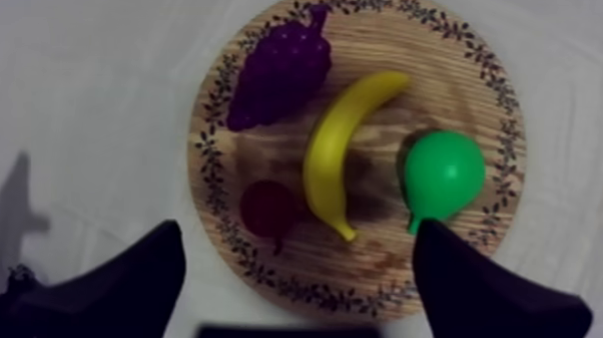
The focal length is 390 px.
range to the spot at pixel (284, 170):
14 in
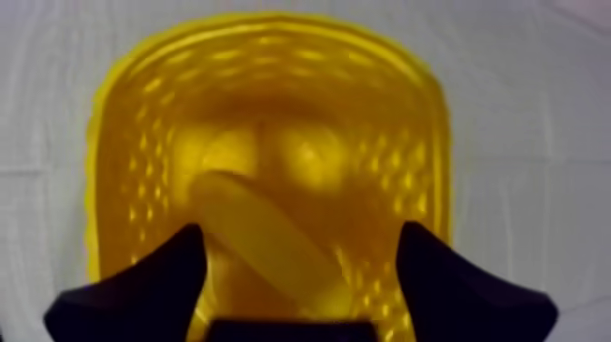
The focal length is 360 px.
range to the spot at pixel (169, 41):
6 in
